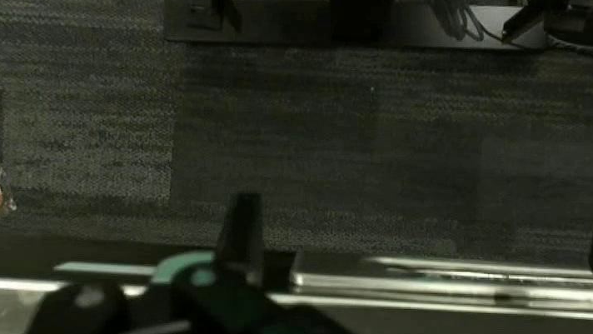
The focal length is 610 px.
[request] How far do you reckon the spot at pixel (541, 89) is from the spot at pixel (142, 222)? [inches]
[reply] 28.3in
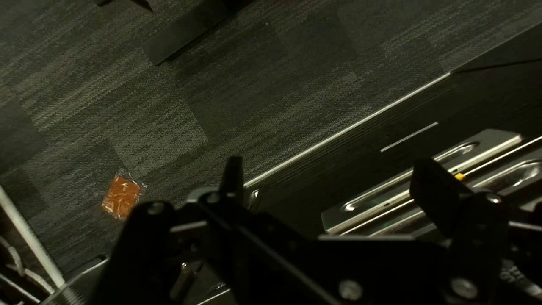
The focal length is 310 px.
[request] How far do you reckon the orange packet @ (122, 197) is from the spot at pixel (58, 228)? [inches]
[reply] 11.3in
